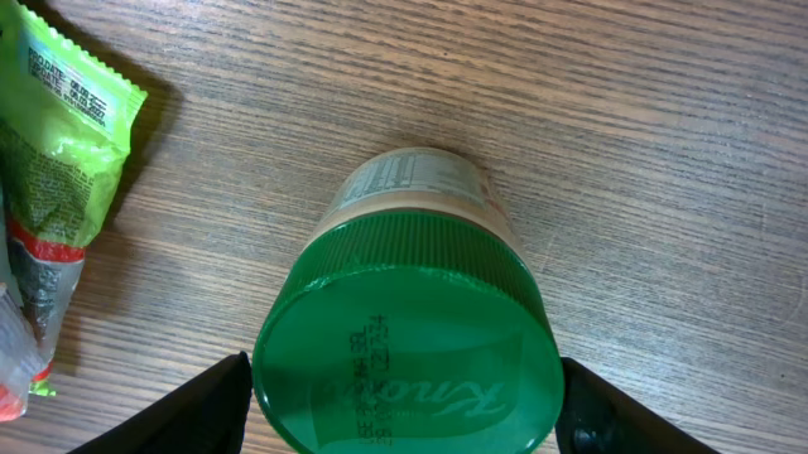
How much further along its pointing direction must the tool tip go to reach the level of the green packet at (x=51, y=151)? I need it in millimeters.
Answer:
71
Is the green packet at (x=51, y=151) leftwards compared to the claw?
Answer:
yep
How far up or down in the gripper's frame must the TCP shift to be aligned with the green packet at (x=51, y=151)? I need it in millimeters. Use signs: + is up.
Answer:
35
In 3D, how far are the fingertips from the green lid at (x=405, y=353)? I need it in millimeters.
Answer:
18
